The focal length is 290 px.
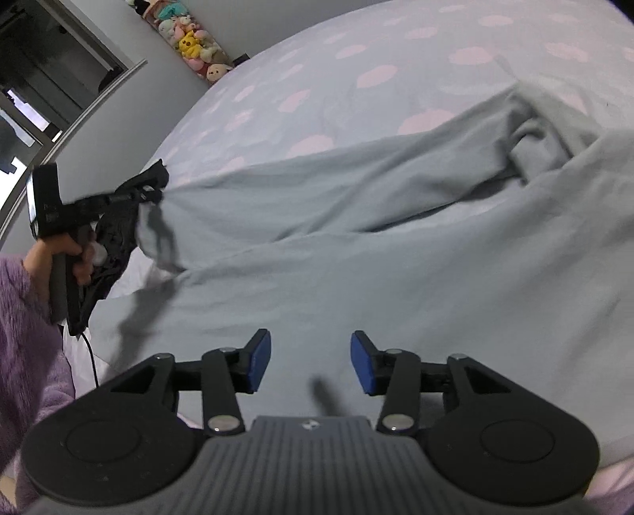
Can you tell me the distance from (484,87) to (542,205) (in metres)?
0.212

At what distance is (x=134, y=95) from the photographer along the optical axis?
1448mm

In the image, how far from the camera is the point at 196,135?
0.672 m

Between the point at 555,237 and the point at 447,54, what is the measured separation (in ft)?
1.166

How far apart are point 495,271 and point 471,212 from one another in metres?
0.059

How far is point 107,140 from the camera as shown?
1352mm

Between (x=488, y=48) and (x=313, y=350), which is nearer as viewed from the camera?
(x=313, y=350)

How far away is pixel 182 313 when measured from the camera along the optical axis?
11.63 inches

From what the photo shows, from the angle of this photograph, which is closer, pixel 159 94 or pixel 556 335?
pixel 556 335

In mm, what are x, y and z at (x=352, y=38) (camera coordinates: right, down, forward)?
(98, -530, 536)

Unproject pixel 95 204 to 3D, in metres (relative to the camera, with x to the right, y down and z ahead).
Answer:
(-0.229, -0.066, 0.251)

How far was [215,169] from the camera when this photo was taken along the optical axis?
46.9cm

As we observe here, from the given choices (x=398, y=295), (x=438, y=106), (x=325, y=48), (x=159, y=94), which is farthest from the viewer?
(x=159, y=94)

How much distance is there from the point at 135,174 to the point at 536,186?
1916 millimetres

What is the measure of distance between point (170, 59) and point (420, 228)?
7.624 feet

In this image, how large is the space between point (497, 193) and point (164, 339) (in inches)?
13.67

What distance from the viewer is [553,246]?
130 millimetres

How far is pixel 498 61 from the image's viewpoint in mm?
257

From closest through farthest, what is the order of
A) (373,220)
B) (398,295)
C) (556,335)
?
(556,335), (398,295), (373,220)

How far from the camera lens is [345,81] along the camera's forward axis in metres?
0.411

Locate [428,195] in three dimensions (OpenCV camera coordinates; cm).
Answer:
(9.0, -5.4, 21.0)

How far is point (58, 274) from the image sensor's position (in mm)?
236

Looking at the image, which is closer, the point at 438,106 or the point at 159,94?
the point at 438,106
